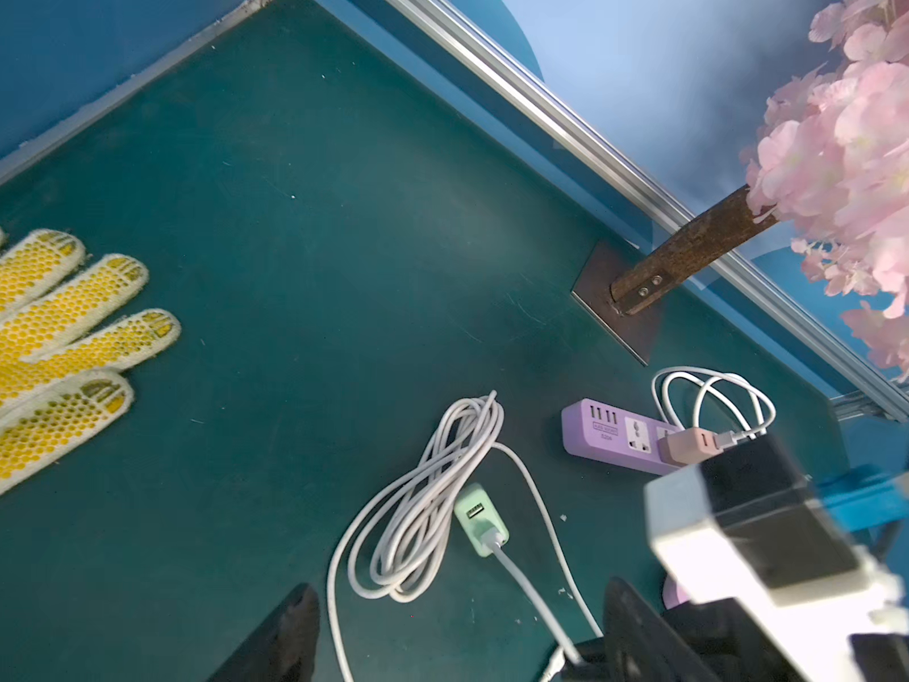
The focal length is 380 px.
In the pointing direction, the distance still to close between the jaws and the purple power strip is 25.2 cm.
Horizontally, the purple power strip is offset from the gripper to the right.
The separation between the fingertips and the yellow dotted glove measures 27.0 cm.
